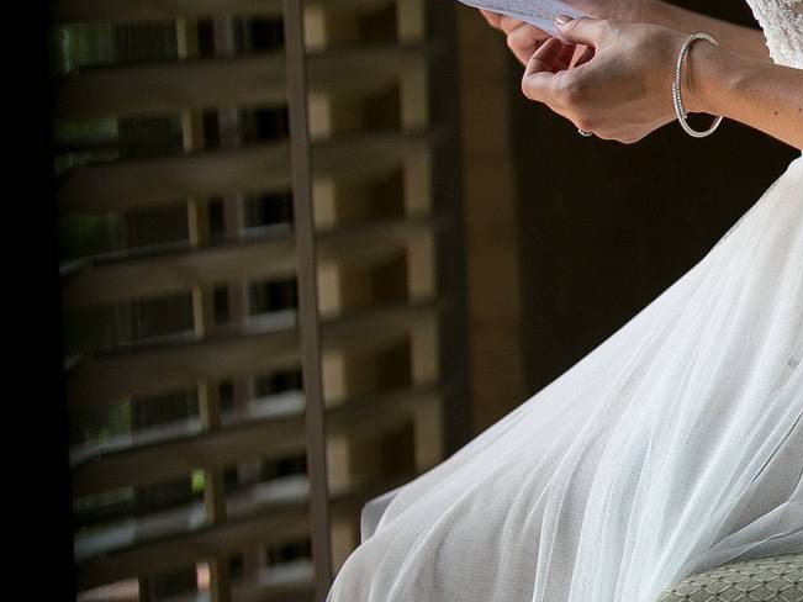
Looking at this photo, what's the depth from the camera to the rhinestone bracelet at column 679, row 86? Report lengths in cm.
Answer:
Close to 126.7 centimeters.
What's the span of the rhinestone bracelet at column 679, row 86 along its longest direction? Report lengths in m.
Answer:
I'd say 0.061 meters.
